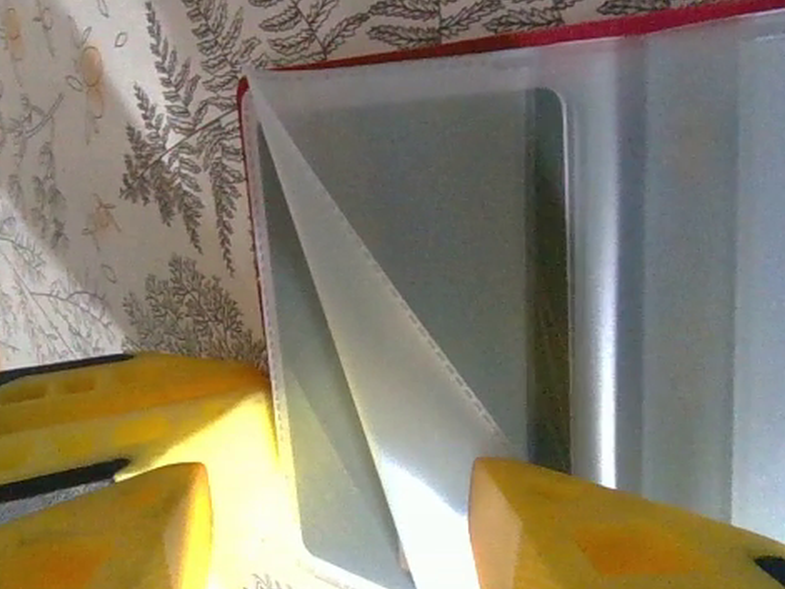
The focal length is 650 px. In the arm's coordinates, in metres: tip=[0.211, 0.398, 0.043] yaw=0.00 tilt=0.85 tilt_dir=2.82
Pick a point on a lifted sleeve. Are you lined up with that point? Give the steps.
Lifted sleeve: at (379, 347)
Where the gripper would land if lowered straight down: (422, 449)
Gap right in the image ≈ -0.008 m
Gap up in the image ≈ 0.016 m
Image right, in the arm's axes = (cos(yaw), sin(yaw)) = (cos(0.00), sin(0.00)) = (1.000, 0.000)
Image up, in the arm's axes = (-sin(yaw), cos(yaw)) = (0.000, 1.000)
Move = gap right × image right + gap up × image up = -0.008 × (1.000, 0.000) + 0.016 × (0.000, 1.000) = (-0.008, 0.016) m
New position = tip + move = (0.211, 0.398) + (-0.008, 0.016) = (0.203, 0.414) m
Length of the move = √((-0.008)² + 0.016²) = 0.018 m
Lined up (within 0.02 m)? 0.018 < 0.02, so yes
